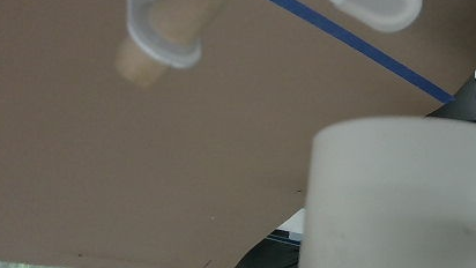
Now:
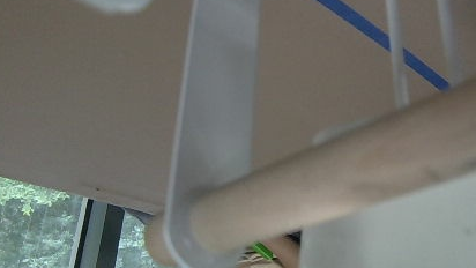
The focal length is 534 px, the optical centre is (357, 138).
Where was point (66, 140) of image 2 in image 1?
[41, 197]
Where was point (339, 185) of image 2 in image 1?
out of view
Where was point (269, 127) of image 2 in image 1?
[236, 142]
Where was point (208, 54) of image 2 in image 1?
out of view
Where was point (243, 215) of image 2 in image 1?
out of view
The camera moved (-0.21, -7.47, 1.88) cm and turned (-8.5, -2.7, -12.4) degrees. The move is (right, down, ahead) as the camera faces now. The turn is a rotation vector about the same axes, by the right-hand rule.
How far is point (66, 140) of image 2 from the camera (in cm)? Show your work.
In image 1: (41, 197)
Lens distortion: small
With the camera's turn undone = (41, 197) rotated by (8.5, 2.7, 12.4) degrees = (76, 53)
Parallax in y = 53 - 140 = -87 px
Pixels from centre = 53 - 138 = -85 px
Depth = (focal length × move down - pixels from centre × move ahead) / parallax = (534 × (-7.47) - (-85) × 1.88) / (-87) = (-3988.98 - (-159.8)) / (-87) = -3829.18 / (-87) = 44.0 cm
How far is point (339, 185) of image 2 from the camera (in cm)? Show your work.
In image 1: out of view, so can't triangulate
Depth ≈ 8.6 cm
